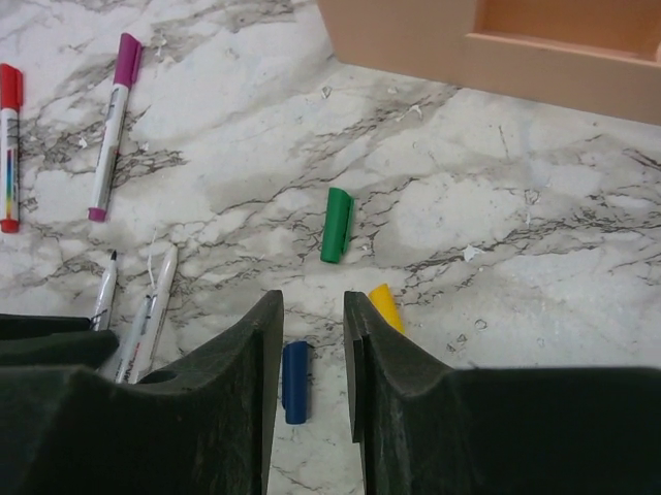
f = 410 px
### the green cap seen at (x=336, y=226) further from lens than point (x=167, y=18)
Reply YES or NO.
NO

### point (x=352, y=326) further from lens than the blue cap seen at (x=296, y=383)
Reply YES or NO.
NO

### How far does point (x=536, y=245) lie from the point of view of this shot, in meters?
approximately 0.206 m

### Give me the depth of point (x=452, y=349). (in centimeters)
approximately 20.5 cm

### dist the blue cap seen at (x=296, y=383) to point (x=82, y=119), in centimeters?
approximately 25.3 cm

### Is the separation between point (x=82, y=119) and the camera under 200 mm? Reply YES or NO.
NO

